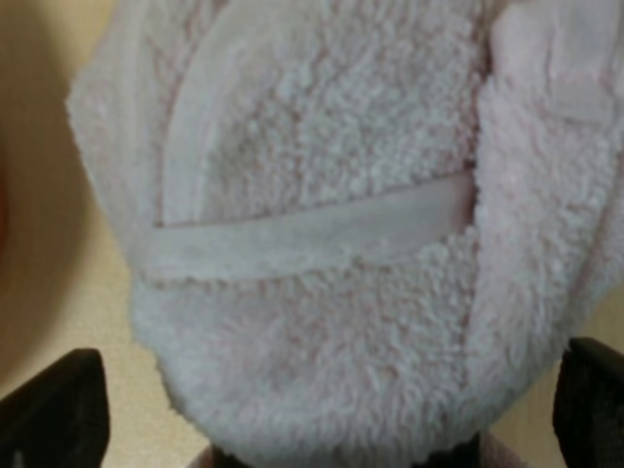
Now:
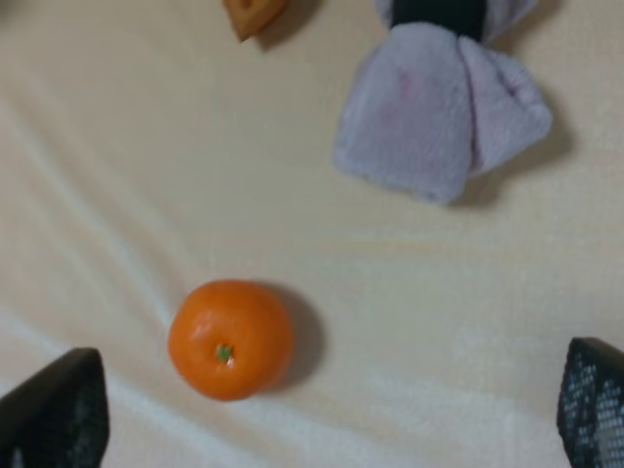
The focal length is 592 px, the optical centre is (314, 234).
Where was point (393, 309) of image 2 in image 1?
out of view
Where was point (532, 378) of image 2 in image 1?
out of view
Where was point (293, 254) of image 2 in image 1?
out of view
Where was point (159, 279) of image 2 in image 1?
out of view
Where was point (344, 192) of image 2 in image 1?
out of view
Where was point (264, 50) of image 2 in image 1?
out of view
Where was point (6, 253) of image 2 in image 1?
out of view
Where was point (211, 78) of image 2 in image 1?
out of view
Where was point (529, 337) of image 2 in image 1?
out of view
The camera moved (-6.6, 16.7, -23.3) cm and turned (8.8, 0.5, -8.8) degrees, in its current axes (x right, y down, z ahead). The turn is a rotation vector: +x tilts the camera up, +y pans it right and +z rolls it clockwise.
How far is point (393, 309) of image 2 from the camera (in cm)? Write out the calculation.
Match in image 1: out of view, so can't triangulate
Depth: about 39.2 cm
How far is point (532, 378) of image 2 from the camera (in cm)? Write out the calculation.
Match in image 1: out of view, so can't triangulate
Depth: about 39.2 cm
